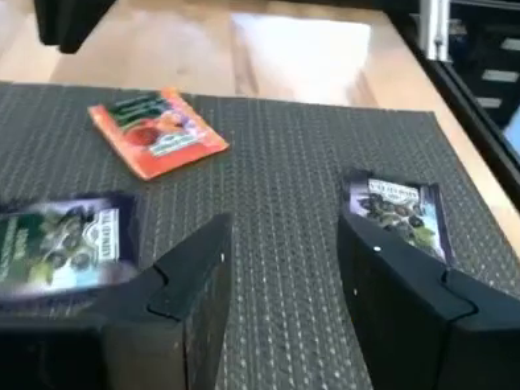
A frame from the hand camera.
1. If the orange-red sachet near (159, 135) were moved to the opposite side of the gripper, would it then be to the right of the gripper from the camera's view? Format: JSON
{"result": "yes"}
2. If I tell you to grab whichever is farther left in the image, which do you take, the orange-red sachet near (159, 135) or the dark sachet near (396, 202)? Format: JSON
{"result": "the orange-red sachet"}
